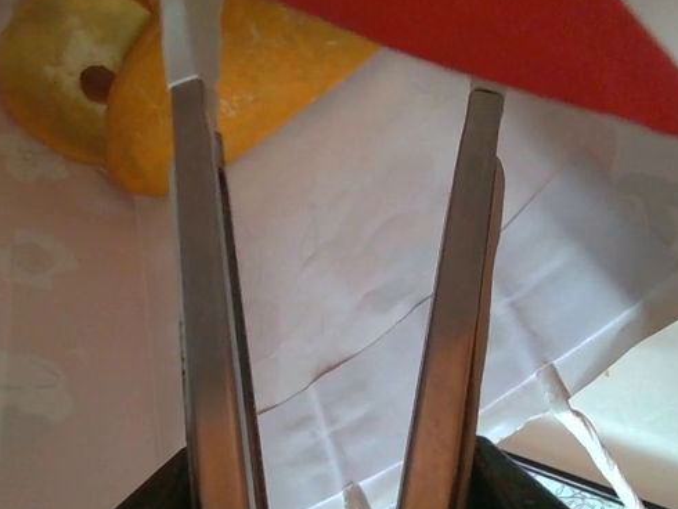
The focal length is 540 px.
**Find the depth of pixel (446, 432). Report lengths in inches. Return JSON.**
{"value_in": 3.0}

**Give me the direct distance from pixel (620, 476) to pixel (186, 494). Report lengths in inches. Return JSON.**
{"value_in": 9.2}

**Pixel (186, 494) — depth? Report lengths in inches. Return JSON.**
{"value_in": 2.9}

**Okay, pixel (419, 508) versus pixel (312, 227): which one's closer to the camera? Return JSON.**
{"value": "pixel (419, 508)"}

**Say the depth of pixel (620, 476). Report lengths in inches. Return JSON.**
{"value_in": 9.5}

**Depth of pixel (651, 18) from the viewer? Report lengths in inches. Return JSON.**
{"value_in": 8.7}

